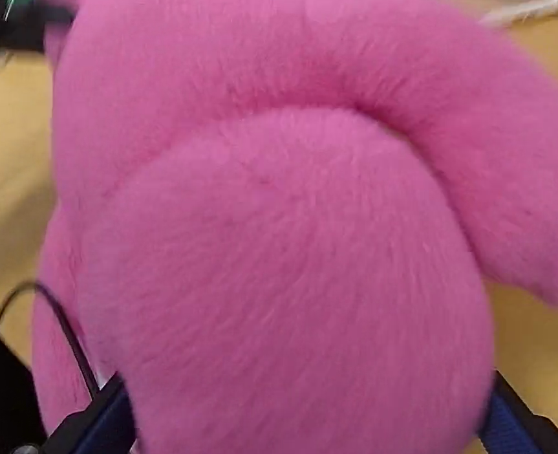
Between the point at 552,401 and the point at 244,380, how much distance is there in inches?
5.32

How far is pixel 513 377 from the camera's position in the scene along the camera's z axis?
136mm

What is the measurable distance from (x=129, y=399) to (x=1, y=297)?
25.5cm

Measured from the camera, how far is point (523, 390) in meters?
0.132

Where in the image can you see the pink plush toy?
[279,221]

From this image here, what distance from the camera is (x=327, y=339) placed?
0.257 feet

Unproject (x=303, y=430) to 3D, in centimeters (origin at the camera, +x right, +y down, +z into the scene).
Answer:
(0.5, 4.3, 7.7)

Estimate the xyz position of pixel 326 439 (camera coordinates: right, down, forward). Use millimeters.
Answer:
(10, 46, 77)

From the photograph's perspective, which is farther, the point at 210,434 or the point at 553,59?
the point at 553,59

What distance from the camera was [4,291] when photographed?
265 mm

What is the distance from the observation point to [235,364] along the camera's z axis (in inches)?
3.11

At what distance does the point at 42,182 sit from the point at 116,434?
292mm

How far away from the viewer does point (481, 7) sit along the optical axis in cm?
24.3

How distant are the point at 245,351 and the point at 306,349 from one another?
0.012 metres

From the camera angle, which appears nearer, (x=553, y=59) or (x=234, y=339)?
(x=234, y=339)

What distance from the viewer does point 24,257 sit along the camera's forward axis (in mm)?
272

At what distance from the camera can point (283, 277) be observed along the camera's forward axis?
80 millimetres
